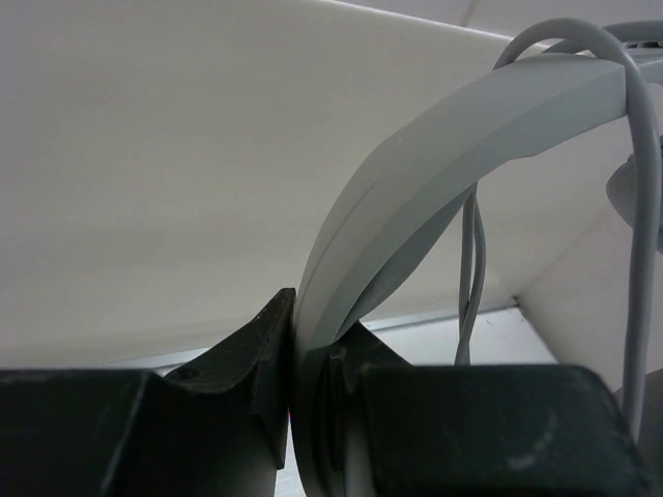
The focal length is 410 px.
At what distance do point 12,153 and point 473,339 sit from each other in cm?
82.8

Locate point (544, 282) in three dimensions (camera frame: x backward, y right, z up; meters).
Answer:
(-0.969, 0.506, -0.067)

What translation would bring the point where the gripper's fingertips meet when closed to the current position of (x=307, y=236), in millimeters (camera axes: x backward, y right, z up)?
(-416, -32, 41)

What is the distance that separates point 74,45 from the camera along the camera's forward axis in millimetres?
308

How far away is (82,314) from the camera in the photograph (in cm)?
53.5

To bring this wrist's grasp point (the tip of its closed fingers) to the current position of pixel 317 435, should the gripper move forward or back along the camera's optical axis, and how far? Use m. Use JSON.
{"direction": "back", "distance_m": 0.045}

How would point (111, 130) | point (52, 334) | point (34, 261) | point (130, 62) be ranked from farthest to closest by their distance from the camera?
point (52, 334), point (34, 261), point (111, 130), point (130, 62)

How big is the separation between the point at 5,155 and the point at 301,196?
11.43 inches

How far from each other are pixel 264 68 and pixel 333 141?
0.377 feet

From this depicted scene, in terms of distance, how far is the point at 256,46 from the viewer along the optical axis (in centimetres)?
35.2

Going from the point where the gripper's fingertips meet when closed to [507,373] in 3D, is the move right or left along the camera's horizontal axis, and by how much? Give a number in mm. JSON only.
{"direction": "right", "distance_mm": 21}

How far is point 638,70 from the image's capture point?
0.251ft

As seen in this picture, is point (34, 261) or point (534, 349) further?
point (534, 349)

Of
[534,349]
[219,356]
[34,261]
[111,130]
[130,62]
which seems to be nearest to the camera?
[219,356]

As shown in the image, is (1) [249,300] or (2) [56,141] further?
(1) [249,300]

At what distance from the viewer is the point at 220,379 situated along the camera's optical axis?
70mm

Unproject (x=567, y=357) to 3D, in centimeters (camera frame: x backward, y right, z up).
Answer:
(-92.4, 53.6, -23.8)

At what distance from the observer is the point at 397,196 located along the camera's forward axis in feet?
0.27

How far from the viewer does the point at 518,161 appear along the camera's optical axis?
23.47 inches

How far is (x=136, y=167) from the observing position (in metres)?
0.40

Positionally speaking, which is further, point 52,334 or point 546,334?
point 546,334

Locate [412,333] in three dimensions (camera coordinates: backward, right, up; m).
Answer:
(-0.831, 0.161, -0.163)

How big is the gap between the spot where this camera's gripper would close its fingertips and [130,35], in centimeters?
29.5

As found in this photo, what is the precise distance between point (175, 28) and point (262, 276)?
1.166 ft

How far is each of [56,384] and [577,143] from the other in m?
0.72

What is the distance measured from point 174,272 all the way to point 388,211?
0.50 metres

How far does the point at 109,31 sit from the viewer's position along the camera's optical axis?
1.015 ft
